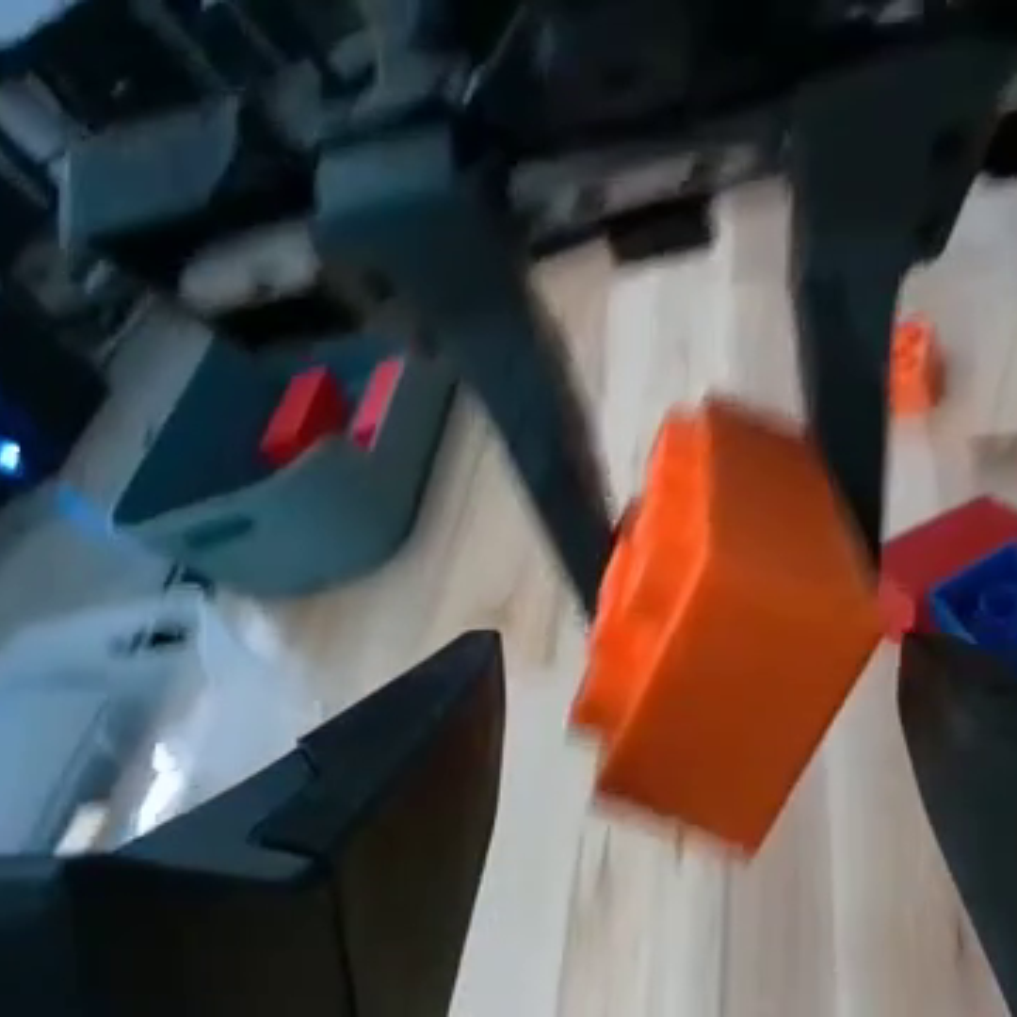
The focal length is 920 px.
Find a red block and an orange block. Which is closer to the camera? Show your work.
Red block: pixel (309, 391), depth ≈ 55.5 cm
Orange block: pixel (919, 371), depth ≈ 36.0 cm
Comparison: 36.0 < 55.5
Closer: orange block
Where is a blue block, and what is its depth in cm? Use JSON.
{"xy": [1007, 605], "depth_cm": 27.5}
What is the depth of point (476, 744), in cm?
9.1
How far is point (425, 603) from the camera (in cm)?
43.4
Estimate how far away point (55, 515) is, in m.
2.812
